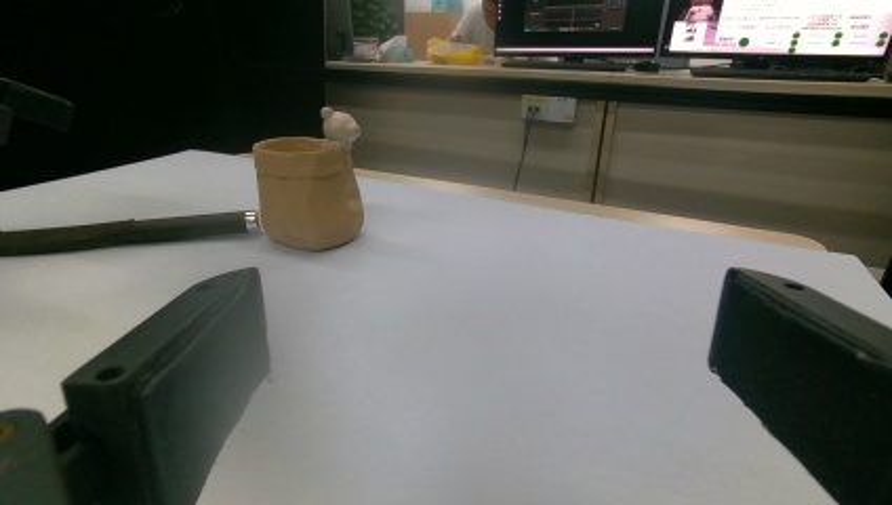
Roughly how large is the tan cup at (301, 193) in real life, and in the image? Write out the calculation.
Real span: about 7.8 cm
Endpoints: (258, 198), (357, 187)
Span in the image = sqrt((357 - 258)^2 + (198 - 187)^2) = 100 px
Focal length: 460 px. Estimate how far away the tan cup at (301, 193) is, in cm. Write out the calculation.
Depth = focal length * real span / span in the image = 460 * 7.8 / 100 = 35.9 cm
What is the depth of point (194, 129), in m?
1.171
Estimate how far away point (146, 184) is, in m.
0.522
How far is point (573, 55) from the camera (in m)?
1.709
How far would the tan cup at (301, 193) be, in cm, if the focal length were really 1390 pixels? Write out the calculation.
Depth = focal length * real span / span in the image = 1390 * 7.8 / 100 = 108.4 cm
